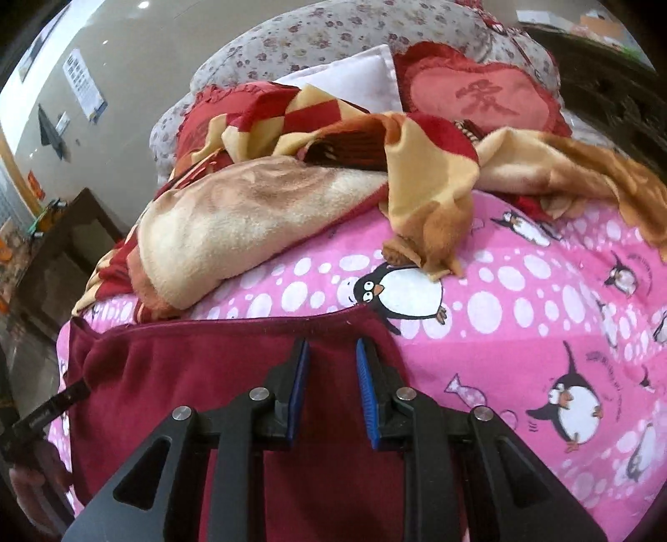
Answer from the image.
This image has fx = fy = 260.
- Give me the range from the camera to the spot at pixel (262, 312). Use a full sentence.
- The distance from the camera to the spot at pixel (262, 312) is 15.0 centimetres.
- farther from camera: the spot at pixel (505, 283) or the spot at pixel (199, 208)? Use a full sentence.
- In terms of distance to the camera, between the spot at pixel (505, 283) and the spot at pixel (199, 208) the larger belongs to the spot at pixel (199, 208).
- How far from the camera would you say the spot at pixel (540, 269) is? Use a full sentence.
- From the lens, the spot at pixel (540, 269) is about 11.7 centimetres away.
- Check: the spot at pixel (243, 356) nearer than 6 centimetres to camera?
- no
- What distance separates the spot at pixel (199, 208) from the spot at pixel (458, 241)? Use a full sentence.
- The straight-line distance between the spot at pixel (199, 208) and the spot at pixel (458, 241) is 17.9 centimetres.
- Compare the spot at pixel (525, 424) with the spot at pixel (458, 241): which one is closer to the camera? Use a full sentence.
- Looking at the spot at pixel (525, 424) and the spot at pixel (458, 241), what sits nearer the lens is the spot at pixel (525, 424).
